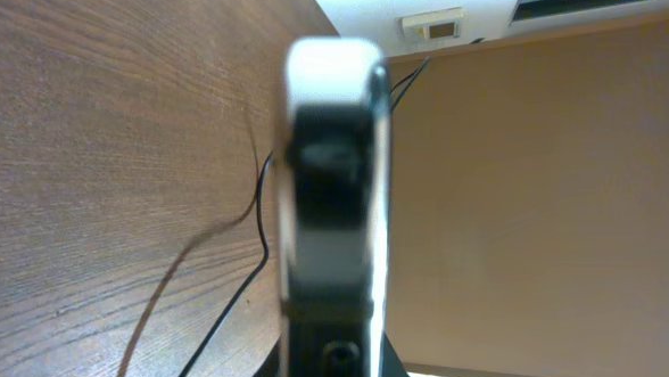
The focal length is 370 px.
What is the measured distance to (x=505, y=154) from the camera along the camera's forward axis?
846 millimetres

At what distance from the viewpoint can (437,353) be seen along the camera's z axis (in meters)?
0.911

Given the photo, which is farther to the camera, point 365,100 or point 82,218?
point 82,218

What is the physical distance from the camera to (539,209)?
0.827 meters

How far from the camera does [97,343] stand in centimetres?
21.5

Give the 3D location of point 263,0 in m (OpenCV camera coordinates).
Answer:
(-0.087, -0.231, 0.454)

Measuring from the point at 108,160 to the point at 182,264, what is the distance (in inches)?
3.89

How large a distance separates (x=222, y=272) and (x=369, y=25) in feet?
2.055

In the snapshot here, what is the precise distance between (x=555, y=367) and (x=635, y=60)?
0.699 meters

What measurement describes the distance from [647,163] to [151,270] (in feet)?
3.096

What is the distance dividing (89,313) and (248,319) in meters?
0.183

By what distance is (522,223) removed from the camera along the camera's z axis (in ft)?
2.754

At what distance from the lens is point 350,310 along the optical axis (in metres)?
0.062

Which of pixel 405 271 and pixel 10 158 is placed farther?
pixel 405 271

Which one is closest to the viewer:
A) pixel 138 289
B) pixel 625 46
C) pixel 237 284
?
pixel 138 289

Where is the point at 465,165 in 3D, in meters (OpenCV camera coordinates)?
(0.314, -0.054, 0.874)

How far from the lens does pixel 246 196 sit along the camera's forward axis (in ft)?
1.274

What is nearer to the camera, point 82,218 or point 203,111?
point 82,218

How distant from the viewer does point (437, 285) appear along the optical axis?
90.5 centimetres

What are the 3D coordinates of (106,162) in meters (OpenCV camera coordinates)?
(-0.140, -0.016, 0.229)

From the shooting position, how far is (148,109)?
0.265m

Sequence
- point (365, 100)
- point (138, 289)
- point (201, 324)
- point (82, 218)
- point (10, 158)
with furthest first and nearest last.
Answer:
point (201, 324), point (138, 289), point (82, 218), point (10, 158), point (365, 100)

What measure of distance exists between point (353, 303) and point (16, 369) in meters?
0.202
